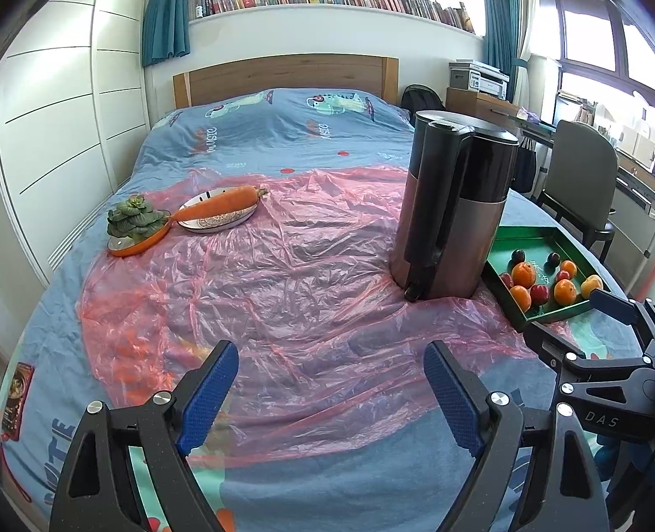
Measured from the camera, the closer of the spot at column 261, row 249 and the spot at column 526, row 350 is the spot at column 526, row 350.
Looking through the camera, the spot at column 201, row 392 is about 7.7 cm away.
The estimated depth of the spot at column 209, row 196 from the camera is 58.3 cm.
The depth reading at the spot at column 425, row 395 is 22.9 cm.
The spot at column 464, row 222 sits 26.3 cm from the camera.
